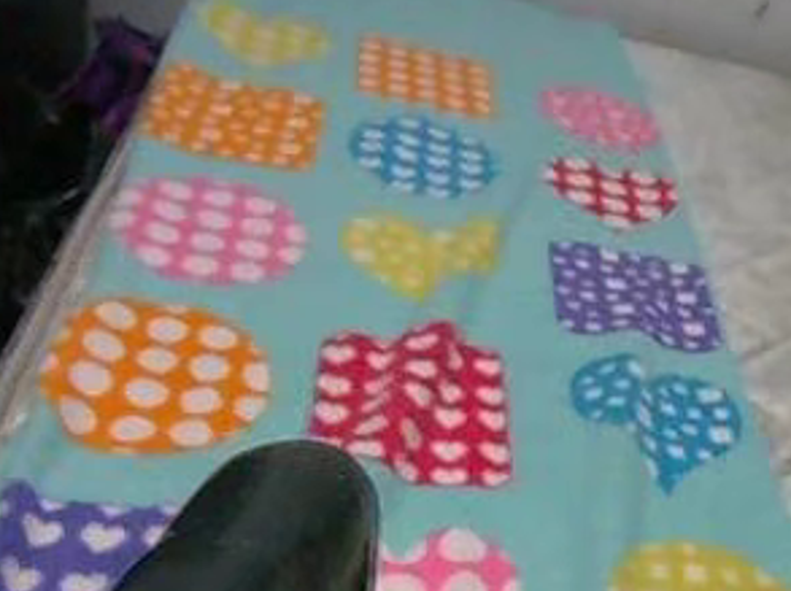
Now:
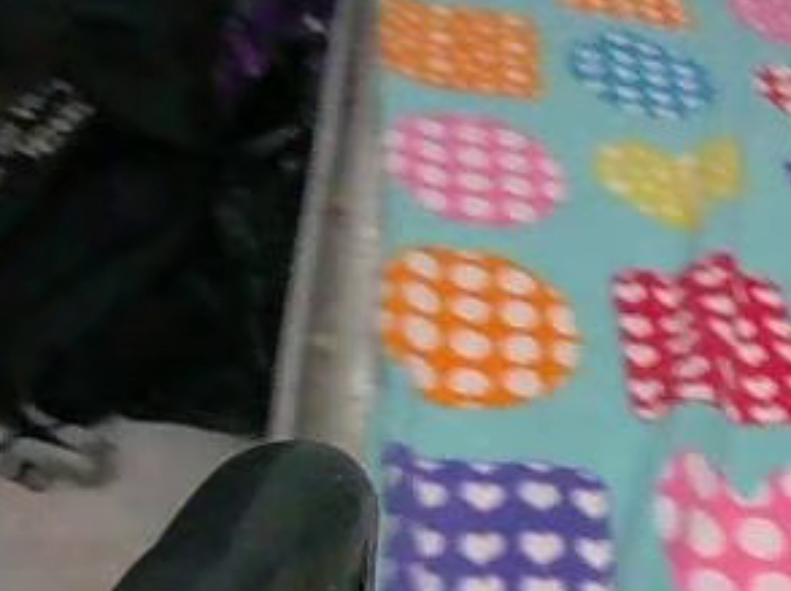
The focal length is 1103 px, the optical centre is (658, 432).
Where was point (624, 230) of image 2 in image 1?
[352, 296]
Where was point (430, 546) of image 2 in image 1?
[22, 583]
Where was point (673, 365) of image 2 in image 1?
[357, 424]
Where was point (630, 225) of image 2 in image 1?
[360, 291]
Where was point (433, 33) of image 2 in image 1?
[211, 105]
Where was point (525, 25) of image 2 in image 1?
[314, 104]
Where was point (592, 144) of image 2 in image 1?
[348, 215]
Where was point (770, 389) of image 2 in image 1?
[459, 453]
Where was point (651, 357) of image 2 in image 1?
[341, 416]
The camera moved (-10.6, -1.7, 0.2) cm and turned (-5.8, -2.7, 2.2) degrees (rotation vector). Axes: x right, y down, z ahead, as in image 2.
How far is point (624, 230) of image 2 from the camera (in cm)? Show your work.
Match in image 1: (352, 296)
Lens distortion: small
Corrected for the turn = (352, 296) rotated by (5.8, 2.7, -2.2) degrees = (395, 194)
Parallax in x = 395 - 624 = -229 px
Pixels from centre = 395 - 658 = -263 px
Depth = (focal length * move right - pixels from centre * move ahead) / parallax = (1103 * (-10.6) - (-263) * 0.2) / (-229) = (-11691.8 - (-52.6)) / (-229) = -11639.2 / (-229) = 50.8 cm
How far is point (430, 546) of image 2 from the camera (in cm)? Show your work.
Match in image 1: (22, 583)
Lens distortion: small
Corrected for the turn = (22, 583) rotated by (5.8, 2.7, -2.2) degrees = (99, 490)
Parallax in x = 99 - 430 = -331 px
Pixels from centre = 99 - 658 = -559 px
Depth = (focal length * move right - pixels from centre * move ahead) / parallax = (1103 * (-10.6) - (-559) * 0.2) / (-331) = (-11691.8 - (-111.8)) / (-331) = -11580 / (-331) = 35.0 cm
